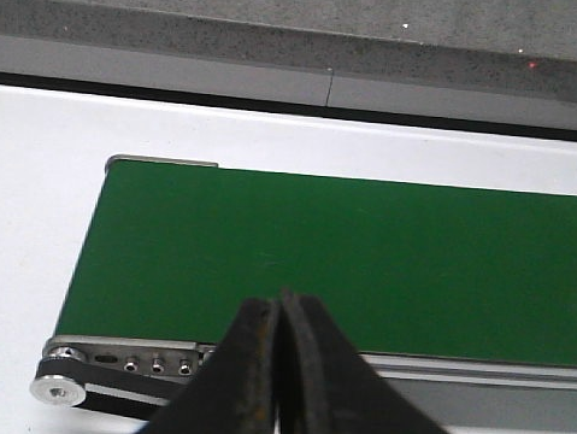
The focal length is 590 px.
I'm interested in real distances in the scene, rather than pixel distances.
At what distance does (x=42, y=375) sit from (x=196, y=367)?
0.253ft

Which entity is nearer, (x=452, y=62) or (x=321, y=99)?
(x=452, y=62)

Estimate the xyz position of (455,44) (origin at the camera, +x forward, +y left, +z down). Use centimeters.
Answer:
(55.8, -15.8, -16.3)

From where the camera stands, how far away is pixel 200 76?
586mm

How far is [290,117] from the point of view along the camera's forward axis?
610mm

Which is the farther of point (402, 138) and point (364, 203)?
point (402, 138)

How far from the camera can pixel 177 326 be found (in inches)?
12.91

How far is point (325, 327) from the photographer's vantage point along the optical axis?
102mm

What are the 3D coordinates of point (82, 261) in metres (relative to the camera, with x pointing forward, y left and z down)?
(0.353, 0.123, 0.026)

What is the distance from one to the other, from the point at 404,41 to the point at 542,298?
0.920 ft

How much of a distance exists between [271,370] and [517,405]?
35.4 cm

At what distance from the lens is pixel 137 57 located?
0.572 meters

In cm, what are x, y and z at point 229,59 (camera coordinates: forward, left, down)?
(57.0, 5.7, -15.3)

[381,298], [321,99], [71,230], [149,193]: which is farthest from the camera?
[321,99]

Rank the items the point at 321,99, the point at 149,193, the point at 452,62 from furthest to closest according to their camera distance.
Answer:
the point at 321,99, the point at 452,62, the point at 149,193

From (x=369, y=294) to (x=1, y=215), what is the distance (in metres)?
0.294

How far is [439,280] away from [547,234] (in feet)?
0.329

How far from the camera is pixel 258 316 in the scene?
0.357ft

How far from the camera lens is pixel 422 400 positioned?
0.393m

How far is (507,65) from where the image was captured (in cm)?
56.7

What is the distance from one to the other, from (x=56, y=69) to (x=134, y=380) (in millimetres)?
390

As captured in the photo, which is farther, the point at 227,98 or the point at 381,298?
the point at 227,98

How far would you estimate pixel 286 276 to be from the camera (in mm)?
364
